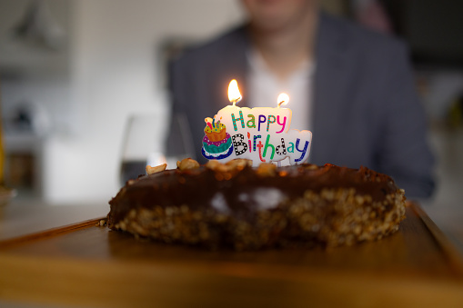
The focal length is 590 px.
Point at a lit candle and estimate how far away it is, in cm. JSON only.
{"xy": [255, 134], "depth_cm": 47.2}
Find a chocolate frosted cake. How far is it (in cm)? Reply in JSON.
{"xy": [257, 205], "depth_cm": 39.8}
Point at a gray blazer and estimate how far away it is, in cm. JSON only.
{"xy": [340, 100], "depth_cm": 102.8}
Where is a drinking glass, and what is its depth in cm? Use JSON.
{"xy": [141, 145], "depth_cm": 62.9}
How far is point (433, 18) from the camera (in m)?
1.375
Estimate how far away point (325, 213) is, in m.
0.405
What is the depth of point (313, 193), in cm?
40.4
